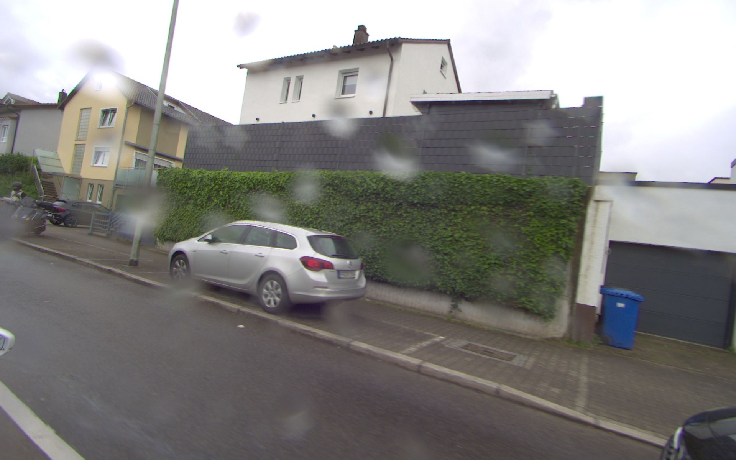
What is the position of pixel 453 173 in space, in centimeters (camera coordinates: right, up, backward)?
(187, 143, -846)

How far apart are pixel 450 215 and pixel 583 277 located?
2831mm

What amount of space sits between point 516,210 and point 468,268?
1502mm

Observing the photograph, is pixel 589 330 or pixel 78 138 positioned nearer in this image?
pixel 589 330

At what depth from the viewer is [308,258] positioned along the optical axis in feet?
20.1

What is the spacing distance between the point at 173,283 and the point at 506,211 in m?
7.15

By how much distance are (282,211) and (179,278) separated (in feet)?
12.2

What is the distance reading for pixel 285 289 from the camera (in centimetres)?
623

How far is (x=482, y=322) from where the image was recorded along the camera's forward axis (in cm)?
810

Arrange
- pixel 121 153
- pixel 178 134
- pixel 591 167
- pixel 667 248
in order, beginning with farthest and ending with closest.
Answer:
1. pixel 178 134
2. pixel 121 153
3. pixel 667 248
4. pixel 591 167

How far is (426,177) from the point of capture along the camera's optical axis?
868 cm

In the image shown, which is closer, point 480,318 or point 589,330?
point 589,330

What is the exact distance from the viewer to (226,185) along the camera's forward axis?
12164mm

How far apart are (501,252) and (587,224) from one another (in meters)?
1.65

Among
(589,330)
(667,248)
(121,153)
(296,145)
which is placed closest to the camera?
(589,330)

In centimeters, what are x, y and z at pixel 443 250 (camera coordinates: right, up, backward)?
(162, -23, -830)

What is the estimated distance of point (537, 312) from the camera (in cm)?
726

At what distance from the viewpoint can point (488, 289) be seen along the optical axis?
777 centimetres

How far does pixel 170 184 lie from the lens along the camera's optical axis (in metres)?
13.7

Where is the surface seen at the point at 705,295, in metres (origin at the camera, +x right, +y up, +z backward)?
(7.81, -1.23, -8.80)

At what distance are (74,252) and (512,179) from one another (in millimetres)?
11789

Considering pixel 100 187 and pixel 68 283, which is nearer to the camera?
pixel 68 283

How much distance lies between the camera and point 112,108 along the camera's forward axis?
27.6m
